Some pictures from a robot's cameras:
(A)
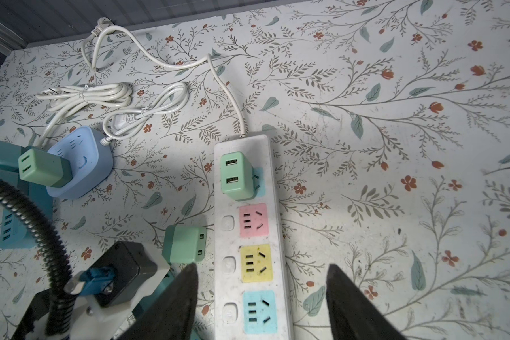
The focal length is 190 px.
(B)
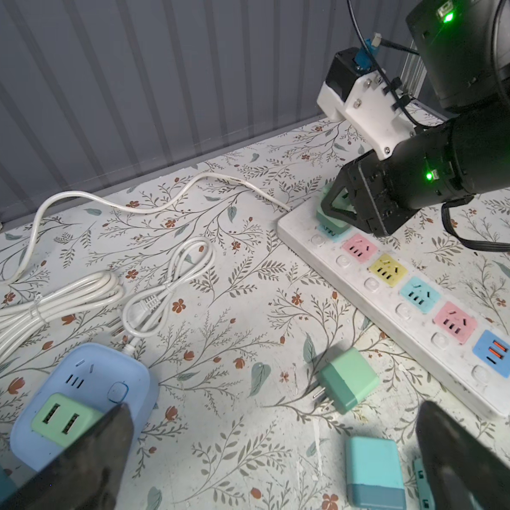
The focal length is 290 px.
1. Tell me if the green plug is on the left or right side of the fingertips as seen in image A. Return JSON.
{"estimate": "left"}
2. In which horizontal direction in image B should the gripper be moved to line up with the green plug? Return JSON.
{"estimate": "right"}
